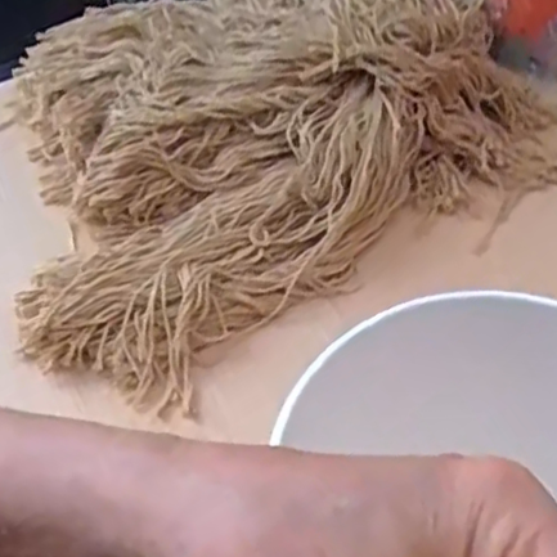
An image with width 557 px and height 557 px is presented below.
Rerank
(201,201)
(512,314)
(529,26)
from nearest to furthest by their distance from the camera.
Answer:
(512,314), (201,201), (529,26)

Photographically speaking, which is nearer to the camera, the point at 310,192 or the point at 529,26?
the point at 310,192

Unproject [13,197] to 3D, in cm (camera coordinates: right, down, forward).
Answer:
(-19.1, -5.9, 57.1)

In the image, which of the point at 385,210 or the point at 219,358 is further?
the point at 385,210

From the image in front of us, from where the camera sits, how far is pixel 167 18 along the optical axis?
0.567 meters

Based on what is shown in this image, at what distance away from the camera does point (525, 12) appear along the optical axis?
0.569 meters

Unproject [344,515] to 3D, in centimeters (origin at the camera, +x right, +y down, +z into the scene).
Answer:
(1.5, 5.4, 18.4)

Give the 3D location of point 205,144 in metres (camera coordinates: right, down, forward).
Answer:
(-0.046, -0.083, 0.493)

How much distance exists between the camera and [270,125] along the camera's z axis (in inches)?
19.43

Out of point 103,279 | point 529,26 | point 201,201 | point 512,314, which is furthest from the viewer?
point 529,26

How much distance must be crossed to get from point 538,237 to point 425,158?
3.39 inches

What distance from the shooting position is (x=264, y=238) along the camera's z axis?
0.469 meters

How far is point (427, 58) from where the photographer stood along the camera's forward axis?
507 mm

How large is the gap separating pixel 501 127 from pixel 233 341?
0.803 ft

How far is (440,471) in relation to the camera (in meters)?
0.199

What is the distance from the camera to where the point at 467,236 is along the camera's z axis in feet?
1.638

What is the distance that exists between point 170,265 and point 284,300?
68 mm

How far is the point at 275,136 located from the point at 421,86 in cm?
9.7

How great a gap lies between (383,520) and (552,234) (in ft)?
1.184

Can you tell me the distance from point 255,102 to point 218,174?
52 mm

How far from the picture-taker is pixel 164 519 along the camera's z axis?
0.196 meters

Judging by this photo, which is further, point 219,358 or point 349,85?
point 349,85

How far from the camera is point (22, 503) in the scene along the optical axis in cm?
21.5
